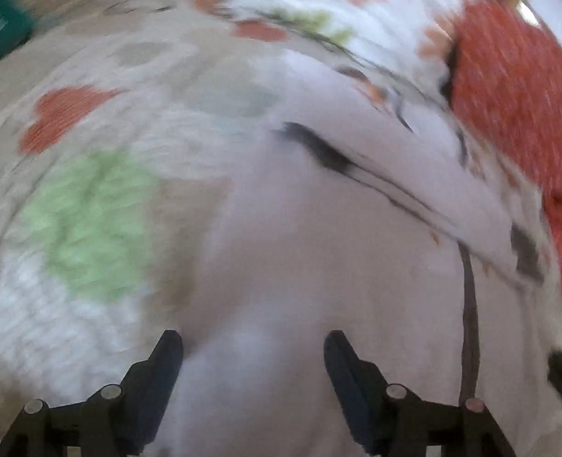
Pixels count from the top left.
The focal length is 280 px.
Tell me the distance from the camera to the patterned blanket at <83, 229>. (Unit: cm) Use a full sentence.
The patterned blanket at <83, 229> lies at roughly 12.6 cm from the camera.
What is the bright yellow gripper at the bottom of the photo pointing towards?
The gripper at the bottom is black, not yellow, and it points towards the pale fabric.
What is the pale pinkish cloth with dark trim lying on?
It is lying on a light, patterned fabric surface.
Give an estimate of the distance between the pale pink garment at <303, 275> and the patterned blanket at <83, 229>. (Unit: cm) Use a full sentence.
The estimated distance from the patterned blanket at <83, 229> to the pale pink garment at <303, 275> is 12.6 cm.
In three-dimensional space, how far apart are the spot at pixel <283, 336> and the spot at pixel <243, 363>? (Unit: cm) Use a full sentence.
The distance of the spot at pixel <283, 336> from the spot at pixel <243, 363> is about 2.5 cm.
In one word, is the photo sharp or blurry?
Blurry
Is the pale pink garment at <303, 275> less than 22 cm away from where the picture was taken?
Yes
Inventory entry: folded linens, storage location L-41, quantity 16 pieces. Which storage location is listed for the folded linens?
Location L-41
